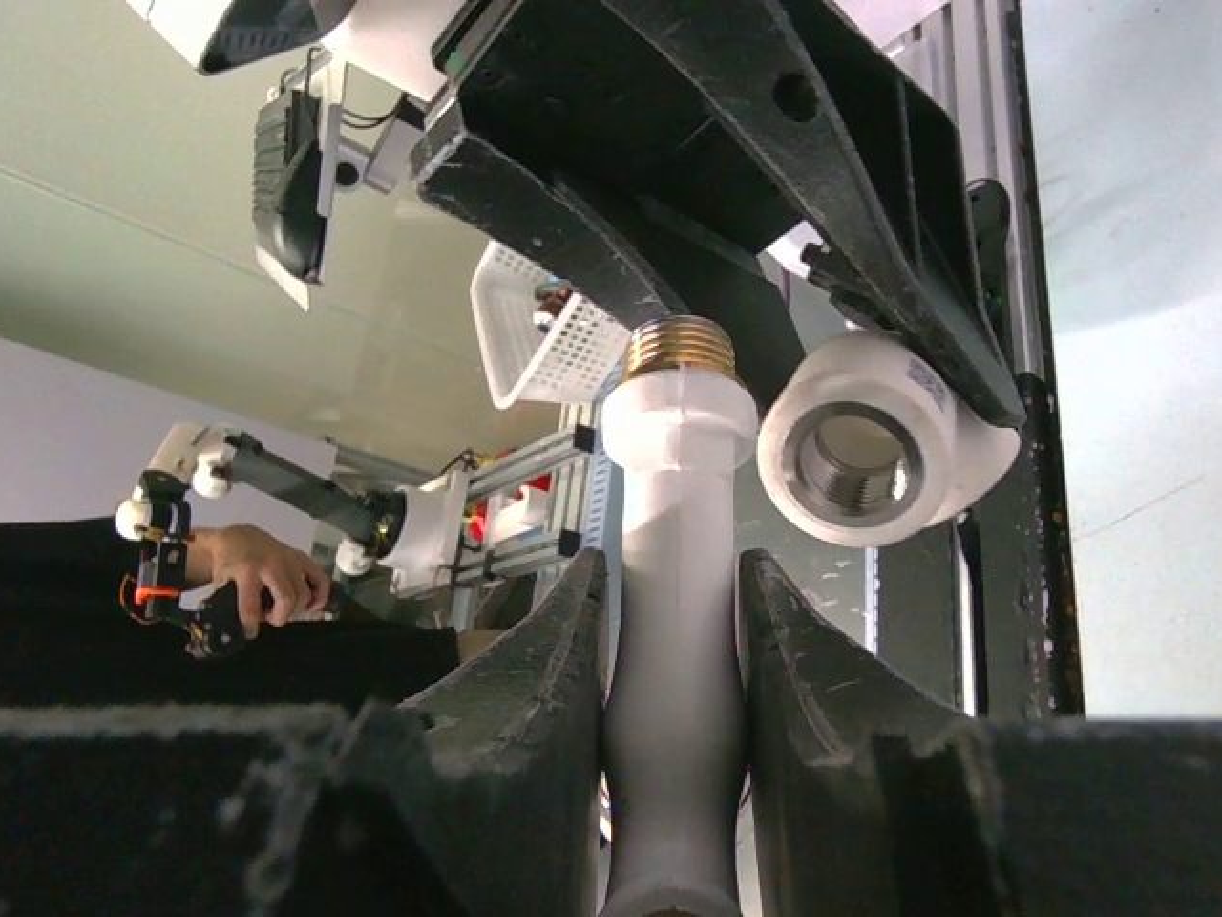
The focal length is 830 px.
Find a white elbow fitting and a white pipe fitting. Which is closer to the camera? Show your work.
White elbow fitting: pixel (881, 457), depth ~ 16.5 cm
White pipe fitting: pixel (678, 411), depth ~ 13.5 cm
Comparison: 13.5 < 16.5
Answer: white pipe fitting
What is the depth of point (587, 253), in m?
0.178
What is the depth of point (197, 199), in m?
1.556
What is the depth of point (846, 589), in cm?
58.7
